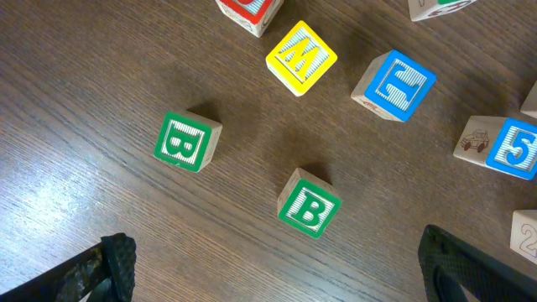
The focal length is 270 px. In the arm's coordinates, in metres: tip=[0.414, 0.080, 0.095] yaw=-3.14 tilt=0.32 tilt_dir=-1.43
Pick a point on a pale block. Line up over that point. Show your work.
Pale block: pixel (524, 217)
Going straight down, the gripper lands at: (273, 179)
Error right in the picture: about 0.173 m
Error up in the picture: about -0.021 m
Picture right, in the arm's axes = (cos(yaw), sin(yaw)) = (cos(-3.14), sin(-3.14)) = (-1.000, -0.002)
Picture up, in the arm's axes = (-sin(yaw), cos(yaw)) = (0.002, -1.000)
Move = error right * picture right + error up * picture up = 0.173 * (-1.000, -0.002) + (-0.021) * (0.002, -1.000) = (-0.173, 0.021) m
Goal = tip + move = (0.414, 0.080) + (-0.173, 0.021) = (0.241, 0.101) m
Distance to move = sqrt((-0.173)^2 + 0.021^2) = 0.174 m
Lined up before the move (within 0.02 m)? 0.174 >= 0.02, so no
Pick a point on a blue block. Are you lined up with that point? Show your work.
Blue block: pixel (512, 158)
Going straight down, the gripper lands at: (273, 179)
Error right in the picture: about 0.139 m
Error up in the picture: about 0.023 m
Picture right, in the arm's axes = (cos(yaw), sin(yaw)) = (cos(-3.14), sin(-3.14)) = (-1.000, -0.002)
Picture up, in the arm's axes = (-sin(yaw), cos(yaw)) = (0.002, -1.000)
Move = error right * picture right + error up * picture up = 0.139 * (-1.000, -0.002) + 0.023 * (0.002, -1.000) = (-0.139, -0.023) m
Goal = tip + move = (0.414, 0.080) + (-0.139, -0.023) = (0.275, 0.057) m
Distance to move = sqrt((-0.139)^2 + (-0.023)^2) = 0.141 m
Lined up (within 0.02 m)? 0.141 >= 0.02, so no
